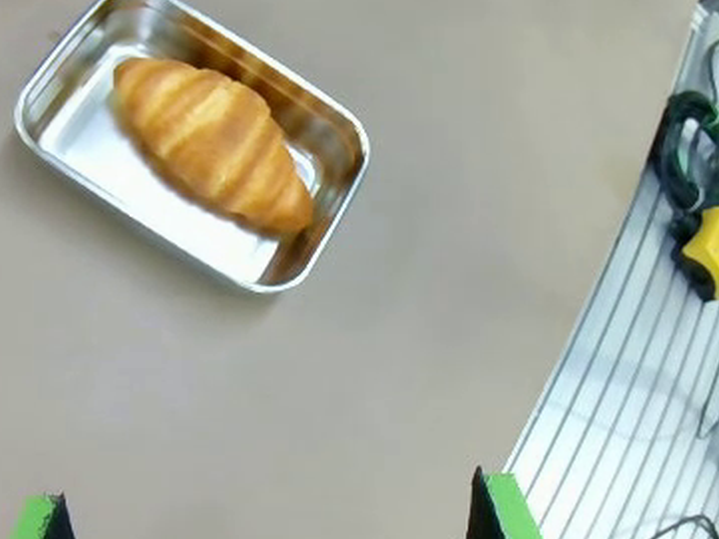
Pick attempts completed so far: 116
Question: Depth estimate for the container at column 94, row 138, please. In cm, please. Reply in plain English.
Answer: The camera sees the container at column 94, row 138 at a depth of 41.7 centimeters.

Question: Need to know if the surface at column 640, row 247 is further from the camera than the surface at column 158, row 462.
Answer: Yes

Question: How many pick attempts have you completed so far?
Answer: I have completed 116 pick attempts so far.

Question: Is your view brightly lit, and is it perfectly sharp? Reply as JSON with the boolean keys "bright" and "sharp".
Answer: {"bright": true, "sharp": false}

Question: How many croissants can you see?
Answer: I can see one croissant.

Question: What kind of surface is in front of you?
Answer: A plain greyish-beige surface

